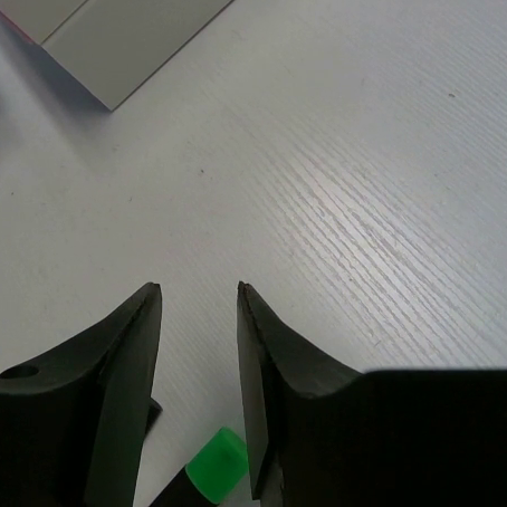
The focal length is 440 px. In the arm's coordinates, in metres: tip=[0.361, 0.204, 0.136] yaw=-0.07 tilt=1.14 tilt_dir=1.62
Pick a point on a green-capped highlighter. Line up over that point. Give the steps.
Green-capped highlighter: at (206, 481)
Going straight down, the gripper lands at: (259, 319)
Offset right in the picture ~ -0.029 m
Offset up in the picture ~ -0.088 m
Picture right, in the arm's axes = (cos(yaw), sin(yaw)) = (cos(-0.07), sin(-0.07)) = (0.998, -0.070)
Picture up, in the arm's axes = (-sin(yaw), cos(yaw)) = (0.070, 0.998)
Move = offset right * picture right + offset up * picture up = -0.029 * (0.998, -0.070) + (-0.088) * (0.070, 0.998) = (-0.035, -0.086) m
Target = tip + move = (0.361, 0.204) + (-0.035, -0.086) = (0.326, 0.118) m
Length of the move = sqrt((-0.035)**2 + (-0.086)**2) = 0.093 m
Lined up before moving (within 0.02 m)? 0.093 >= 0.02, so no
